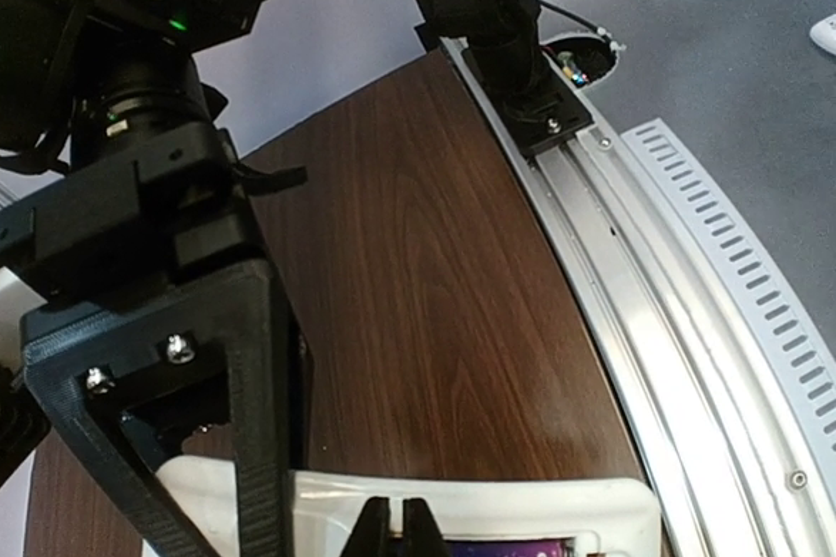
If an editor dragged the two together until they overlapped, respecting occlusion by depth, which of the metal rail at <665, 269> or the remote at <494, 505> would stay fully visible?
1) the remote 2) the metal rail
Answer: 1
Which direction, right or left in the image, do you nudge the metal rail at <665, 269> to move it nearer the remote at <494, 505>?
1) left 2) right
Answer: 1
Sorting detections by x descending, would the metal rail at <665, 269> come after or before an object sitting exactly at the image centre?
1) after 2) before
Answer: 2
